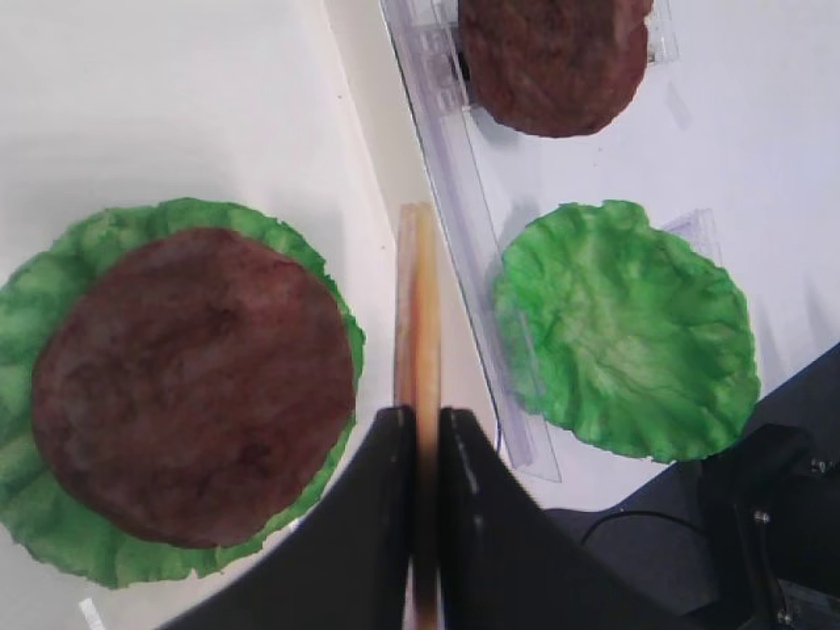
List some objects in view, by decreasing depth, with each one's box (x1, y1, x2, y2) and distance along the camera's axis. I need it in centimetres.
clear plastic tray: [382, 0, 677, 482]; 27.2 cm
green lettuce leaf: [494, 201, 760, 462]; 27.0 cm
brown meat patty: [459, 0, 652, 138]; 24.4 cm
brown meat patty: [33, 228, 354, 547]; 18.5 cm
green lettuce leaf: [0, 198, 365, 588]; 18.5 cm

